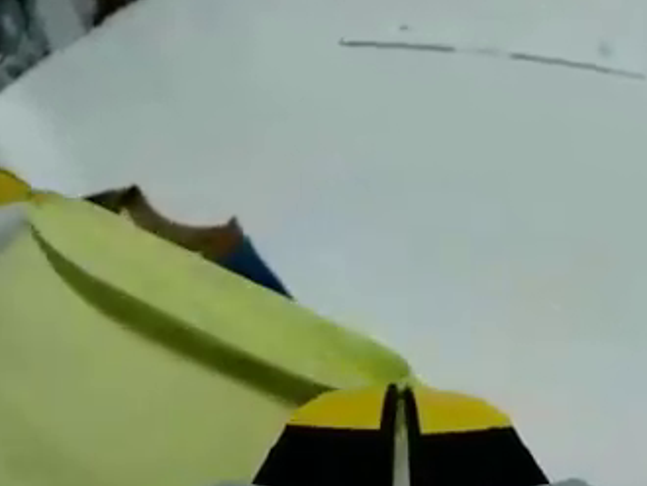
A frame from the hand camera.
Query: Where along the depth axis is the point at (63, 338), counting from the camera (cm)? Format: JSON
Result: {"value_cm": 20.4}
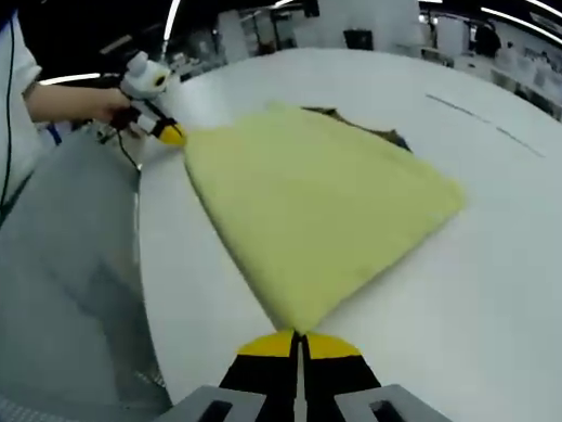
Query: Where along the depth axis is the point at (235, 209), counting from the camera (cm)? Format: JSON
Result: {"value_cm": 20.3}
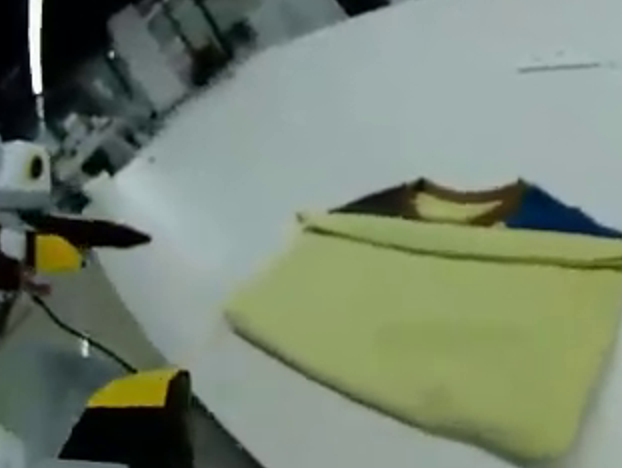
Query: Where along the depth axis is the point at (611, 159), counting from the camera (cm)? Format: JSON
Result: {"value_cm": 31.0}
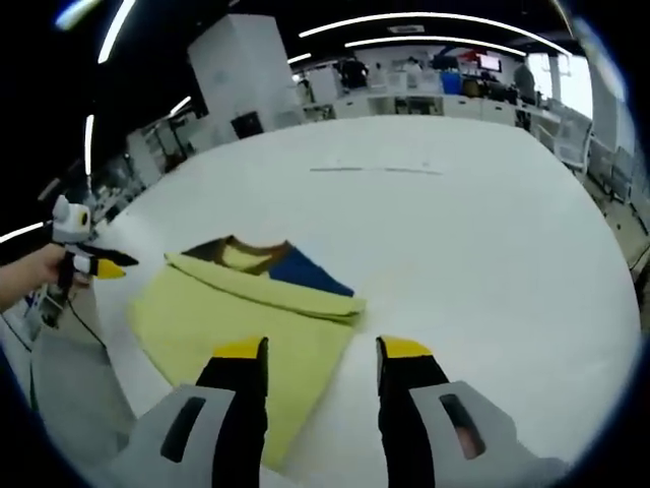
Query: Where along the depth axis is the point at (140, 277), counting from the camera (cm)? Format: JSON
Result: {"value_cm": 34.7}
